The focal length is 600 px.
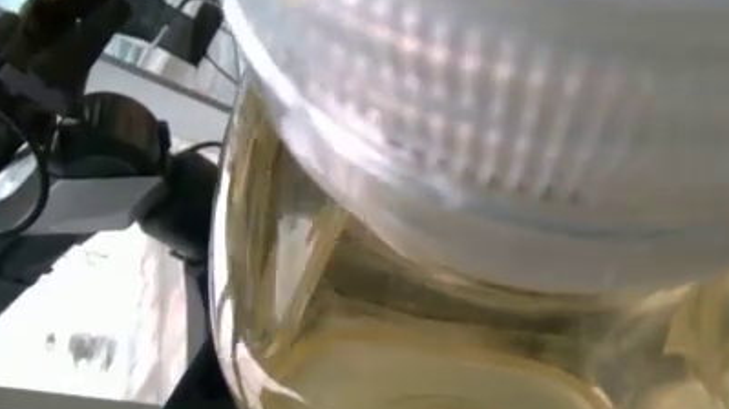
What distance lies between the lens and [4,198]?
37.8 centimetres

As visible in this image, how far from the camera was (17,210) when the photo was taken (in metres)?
0.379

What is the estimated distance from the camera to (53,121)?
0.367 m

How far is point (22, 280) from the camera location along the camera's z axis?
0.411 m

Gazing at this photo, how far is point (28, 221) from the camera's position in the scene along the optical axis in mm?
371

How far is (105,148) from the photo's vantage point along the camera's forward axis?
393mm

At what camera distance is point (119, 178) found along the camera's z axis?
40.5 centimetres

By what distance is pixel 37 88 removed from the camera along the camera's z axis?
0.345m
